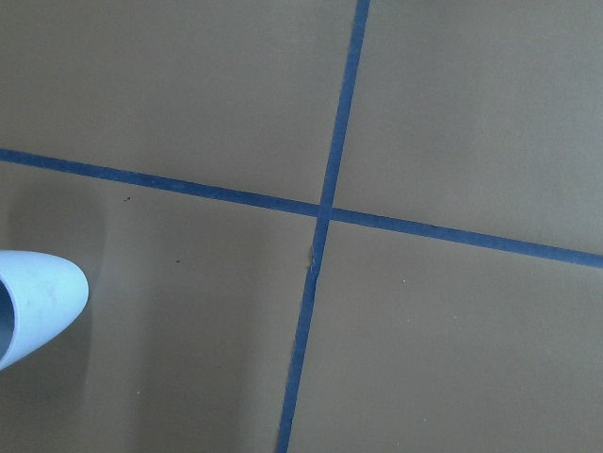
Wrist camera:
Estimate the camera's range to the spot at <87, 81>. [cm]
35.3 centimeters
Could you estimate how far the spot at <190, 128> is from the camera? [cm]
35.2 centimeters
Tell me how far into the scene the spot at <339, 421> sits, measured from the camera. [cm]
35.1 centimeters
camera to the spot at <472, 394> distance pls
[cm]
34.8 centimeters
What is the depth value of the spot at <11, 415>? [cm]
35.5 centimeters
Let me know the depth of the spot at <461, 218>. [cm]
34.8 centimeters
